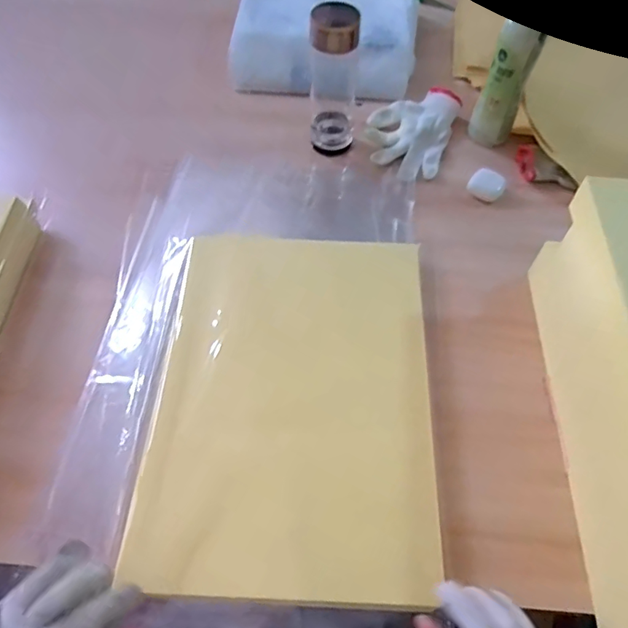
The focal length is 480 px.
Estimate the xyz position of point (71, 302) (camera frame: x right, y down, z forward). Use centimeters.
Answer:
(-32.1, -1.4, 63.4)

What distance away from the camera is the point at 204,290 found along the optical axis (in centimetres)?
59.0

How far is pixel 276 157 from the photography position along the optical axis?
742 mm

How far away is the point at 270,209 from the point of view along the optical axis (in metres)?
0.685

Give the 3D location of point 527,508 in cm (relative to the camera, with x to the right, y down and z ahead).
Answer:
(22.0, 20.1, 48.0)

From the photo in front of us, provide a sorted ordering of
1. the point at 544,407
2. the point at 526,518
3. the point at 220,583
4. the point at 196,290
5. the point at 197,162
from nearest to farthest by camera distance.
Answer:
the point at 220,583, the point at 526,518, the point at 544,407, the point at 196,290, the point at 197,162

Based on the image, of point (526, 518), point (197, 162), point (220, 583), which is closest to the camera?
point (220, 583)

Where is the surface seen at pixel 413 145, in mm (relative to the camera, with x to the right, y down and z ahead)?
(152, -258, 744)

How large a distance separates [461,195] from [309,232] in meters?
0.233

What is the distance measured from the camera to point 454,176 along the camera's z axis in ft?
2.365

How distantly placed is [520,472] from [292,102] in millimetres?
662

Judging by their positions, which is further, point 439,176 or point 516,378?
point 439,176

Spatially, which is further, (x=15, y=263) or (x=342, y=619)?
(x=15, y=263)

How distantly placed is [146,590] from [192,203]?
1.600ft

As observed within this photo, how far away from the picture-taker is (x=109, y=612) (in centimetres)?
39.0

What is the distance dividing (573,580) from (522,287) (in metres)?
0.342

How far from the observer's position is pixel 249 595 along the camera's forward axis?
426 millimetres

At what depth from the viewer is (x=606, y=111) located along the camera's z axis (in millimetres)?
691

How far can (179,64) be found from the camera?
1132mm

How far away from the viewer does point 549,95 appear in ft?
2.288

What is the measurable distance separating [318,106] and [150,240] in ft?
1.040

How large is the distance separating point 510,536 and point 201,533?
0.306m

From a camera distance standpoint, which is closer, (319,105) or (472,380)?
(472,380)
